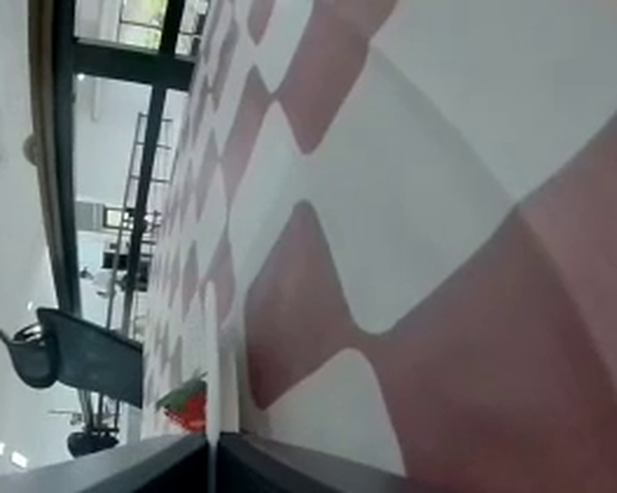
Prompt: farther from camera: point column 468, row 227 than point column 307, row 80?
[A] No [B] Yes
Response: A

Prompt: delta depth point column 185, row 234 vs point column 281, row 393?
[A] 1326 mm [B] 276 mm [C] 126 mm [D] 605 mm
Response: B

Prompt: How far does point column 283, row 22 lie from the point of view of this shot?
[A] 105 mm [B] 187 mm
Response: B

